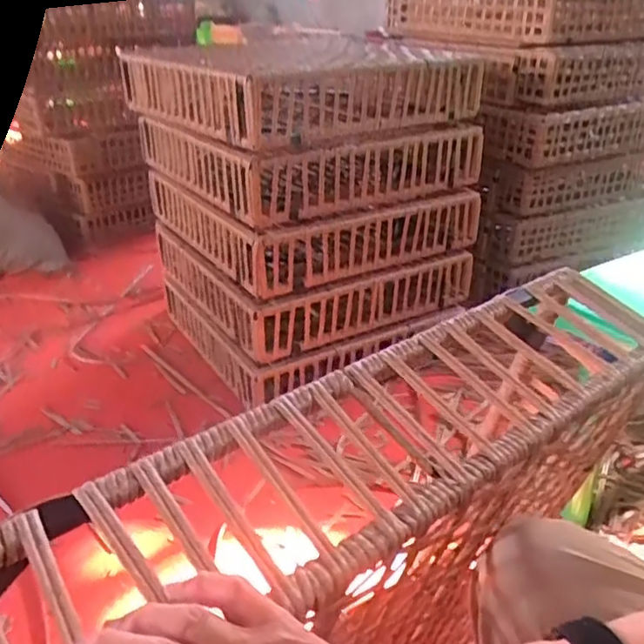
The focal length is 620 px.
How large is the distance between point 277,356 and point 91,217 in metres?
1.25

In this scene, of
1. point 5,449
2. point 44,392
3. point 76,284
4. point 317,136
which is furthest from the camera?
point 76,284

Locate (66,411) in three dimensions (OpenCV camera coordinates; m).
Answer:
(-0.595, 0.208, 1.445)

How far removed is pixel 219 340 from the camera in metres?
1.47

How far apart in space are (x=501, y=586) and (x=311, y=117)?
2.917 feet

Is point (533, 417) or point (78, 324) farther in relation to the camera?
point (78, 324)

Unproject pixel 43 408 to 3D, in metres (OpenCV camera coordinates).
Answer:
(-0.649, 0.202, 1.446)

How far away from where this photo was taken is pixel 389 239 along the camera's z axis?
1.40m

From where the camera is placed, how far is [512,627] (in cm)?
48.1

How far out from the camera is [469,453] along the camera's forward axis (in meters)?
0.42

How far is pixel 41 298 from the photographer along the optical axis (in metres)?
1.94

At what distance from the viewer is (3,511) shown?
3.824 feet

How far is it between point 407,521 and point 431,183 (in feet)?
3.75

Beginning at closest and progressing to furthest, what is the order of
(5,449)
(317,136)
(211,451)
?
(211,451) → (317,136) → (5,449)

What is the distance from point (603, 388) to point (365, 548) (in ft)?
0.83

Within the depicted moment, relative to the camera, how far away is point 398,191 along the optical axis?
1426 millimetres

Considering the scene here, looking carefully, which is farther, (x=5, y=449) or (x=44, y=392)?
(x=44, y=392)

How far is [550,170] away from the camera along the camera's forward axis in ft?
5.72

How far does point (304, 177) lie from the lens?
120.7 centimetres

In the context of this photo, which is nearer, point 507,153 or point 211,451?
point 211,451

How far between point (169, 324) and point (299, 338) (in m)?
0.56

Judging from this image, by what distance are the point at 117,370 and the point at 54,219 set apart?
3.059ft

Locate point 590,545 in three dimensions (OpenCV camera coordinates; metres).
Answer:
(0.210, 0.175, 0.485)
